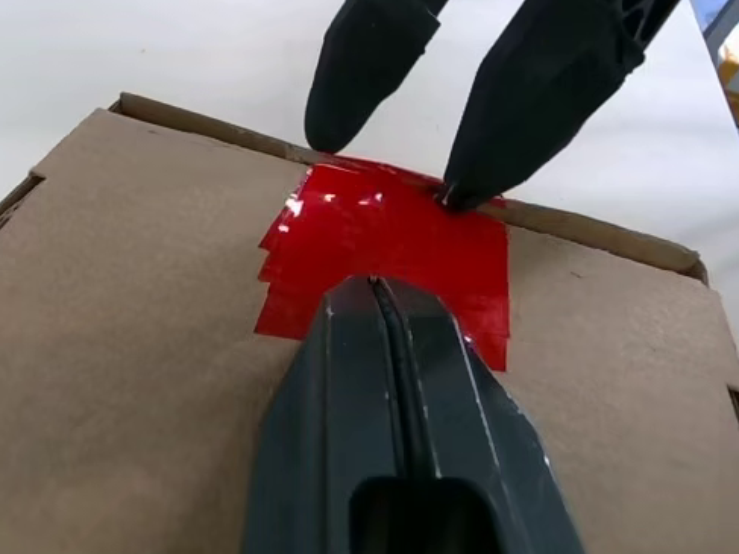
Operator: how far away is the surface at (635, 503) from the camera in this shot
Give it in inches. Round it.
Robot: 4
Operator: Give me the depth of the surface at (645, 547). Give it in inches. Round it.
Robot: 4
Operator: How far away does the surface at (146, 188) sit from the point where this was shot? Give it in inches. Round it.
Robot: 5
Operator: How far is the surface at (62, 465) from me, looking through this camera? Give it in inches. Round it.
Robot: 3
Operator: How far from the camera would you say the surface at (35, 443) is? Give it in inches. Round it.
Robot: 3
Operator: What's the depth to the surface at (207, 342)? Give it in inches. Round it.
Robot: 4
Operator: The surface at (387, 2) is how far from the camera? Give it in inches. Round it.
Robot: 7
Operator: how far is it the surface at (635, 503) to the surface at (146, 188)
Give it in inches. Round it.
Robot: 4
